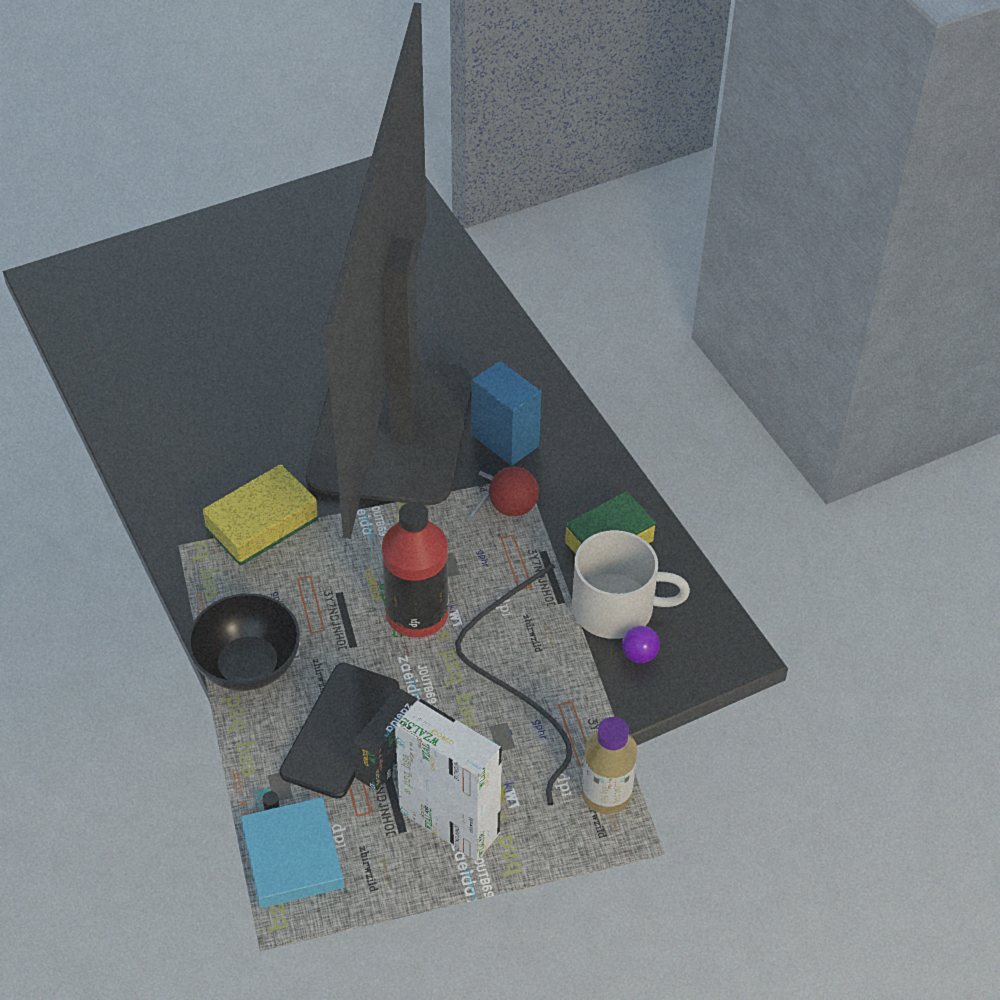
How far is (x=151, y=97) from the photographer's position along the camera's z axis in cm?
398.5

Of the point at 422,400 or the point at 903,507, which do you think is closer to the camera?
the point at 422,400

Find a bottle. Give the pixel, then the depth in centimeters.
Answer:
[609,767], 178.1 centimeters

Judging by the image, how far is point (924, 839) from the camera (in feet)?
9.30

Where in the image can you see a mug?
(618, 584)

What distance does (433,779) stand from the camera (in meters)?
1.75

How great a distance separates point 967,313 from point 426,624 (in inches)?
56.49

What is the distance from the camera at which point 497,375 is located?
6.911 feet

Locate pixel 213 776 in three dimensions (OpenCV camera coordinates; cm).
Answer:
(-45.1, 43.6, 289.1)

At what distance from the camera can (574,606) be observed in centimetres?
199.2

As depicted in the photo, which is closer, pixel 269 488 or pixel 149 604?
pixel 269 488

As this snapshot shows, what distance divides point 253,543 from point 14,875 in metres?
1.02

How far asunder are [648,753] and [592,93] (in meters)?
1.39

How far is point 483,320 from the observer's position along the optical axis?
2.30m

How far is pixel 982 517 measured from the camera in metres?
3.25

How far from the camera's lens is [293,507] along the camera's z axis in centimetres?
204.9

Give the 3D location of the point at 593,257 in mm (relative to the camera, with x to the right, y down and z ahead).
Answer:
(187, -485, 3674)

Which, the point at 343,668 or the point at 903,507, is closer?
the point at 343,668

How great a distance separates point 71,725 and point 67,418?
2.218 feet
